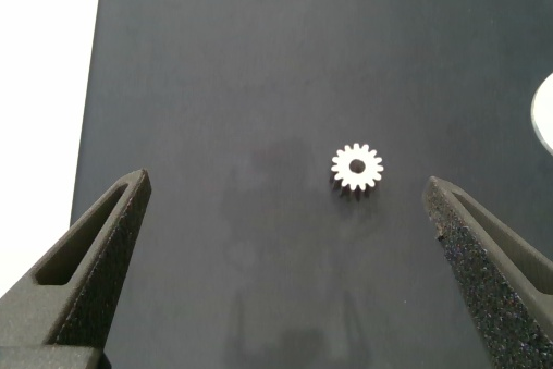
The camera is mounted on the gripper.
Estimate the distance from the camera to the smaller gear @ (x=358, y=168). Measure in centimeters.
About 36.6 cm.

How wide does the smaller gear @ (x=358, y=168) measure, in centimeters?
About 5.1 cm.

